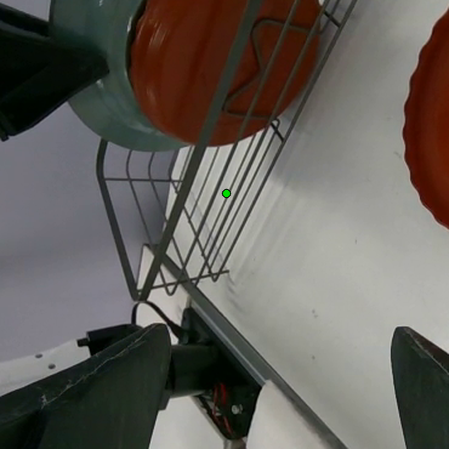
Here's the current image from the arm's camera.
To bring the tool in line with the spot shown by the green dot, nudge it left.
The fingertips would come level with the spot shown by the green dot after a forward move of 35.7 centimeters.
